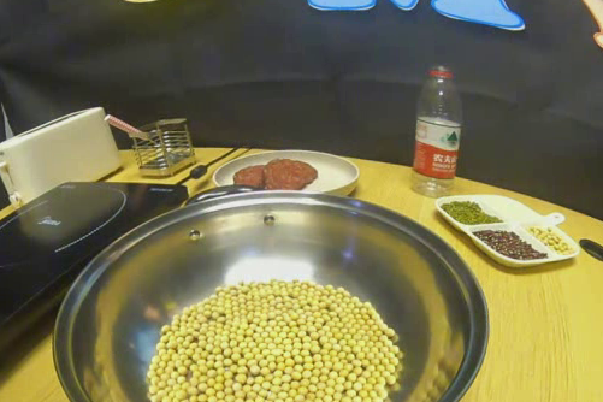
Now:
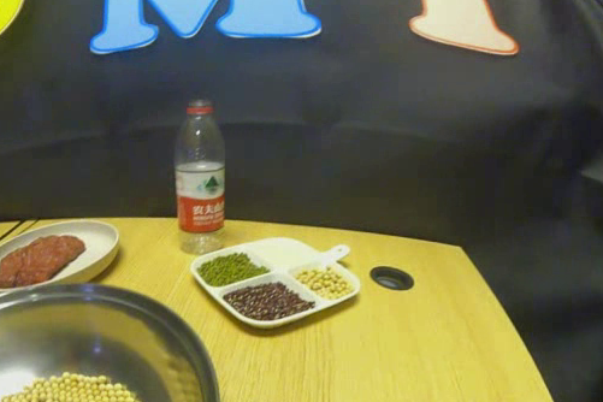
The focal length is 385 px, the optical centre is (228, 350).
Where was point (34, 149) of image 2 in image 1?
[255, 83]
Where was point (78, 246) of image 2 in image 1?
[312, 172]
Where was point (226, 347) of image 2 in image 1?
[480, 276]
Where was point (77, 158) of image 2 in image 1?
[303, 96]
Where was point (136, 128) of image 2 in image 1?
[366, 77]
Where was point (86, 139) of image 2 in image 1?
[313, 80]
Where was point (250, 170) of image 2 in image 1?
[472, 133]
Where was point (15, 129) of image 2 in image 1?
[234, 62]
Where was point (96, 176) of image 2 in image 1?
[323, 116]
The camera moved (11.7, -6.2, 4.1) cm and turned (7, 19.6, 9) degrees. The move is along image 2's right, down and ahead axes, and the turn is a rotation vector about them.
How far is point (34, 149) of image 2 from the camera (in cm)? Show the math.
Match in image 1: (255, 83)
Lens distortion: too large to triangulate
Estimated depth ≈ 52.4 cm
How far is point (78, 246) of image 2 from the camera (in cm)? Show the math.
Match in image 1: (312, 172)
Lens distortion: too large to triangulate
Estimated depth ≈ 50.0 cm
